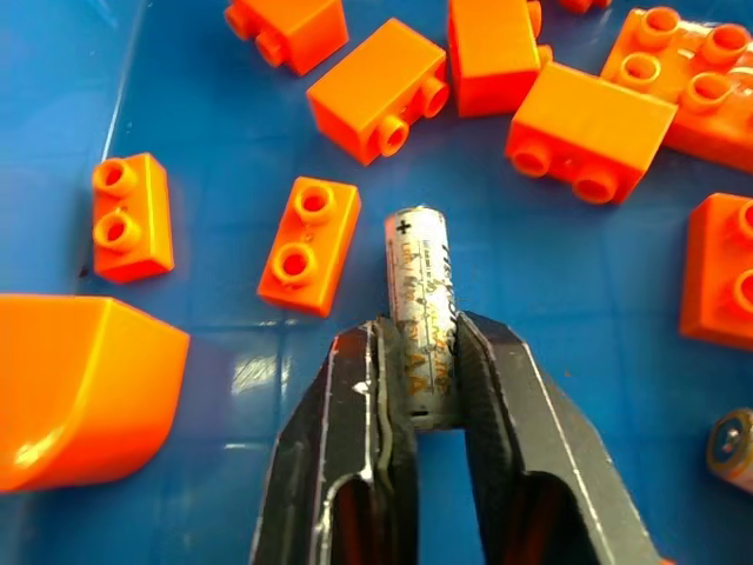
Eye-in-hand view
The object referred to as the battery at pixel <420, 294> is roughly 44 millimeters long.
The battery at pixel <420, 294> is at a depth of 93 millimeters.
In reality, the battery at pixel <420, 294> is 12 millimeters wide.
